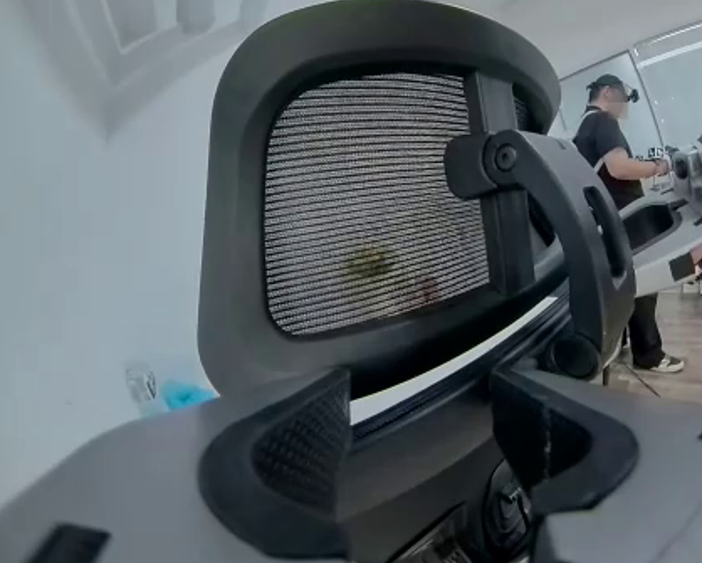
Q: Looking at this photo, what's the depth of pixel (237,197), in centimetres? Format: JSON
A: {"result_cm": 10.0}
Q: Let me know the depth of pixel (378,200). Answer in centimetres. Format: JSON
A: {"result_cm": 10.4}
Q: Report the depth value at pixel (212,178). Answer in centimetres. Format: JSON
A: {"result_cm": 10.0}
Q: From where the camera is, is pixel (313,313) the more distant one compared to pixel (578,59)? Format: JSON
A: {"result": false}
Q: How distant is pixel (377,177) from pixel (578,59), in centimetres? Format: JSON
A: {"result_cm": 305.5}
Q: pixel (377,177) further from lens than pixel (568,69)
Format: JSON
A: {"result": false}
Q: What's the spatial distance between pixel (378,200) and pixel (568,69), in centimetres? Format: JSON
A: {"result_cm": 312.7}
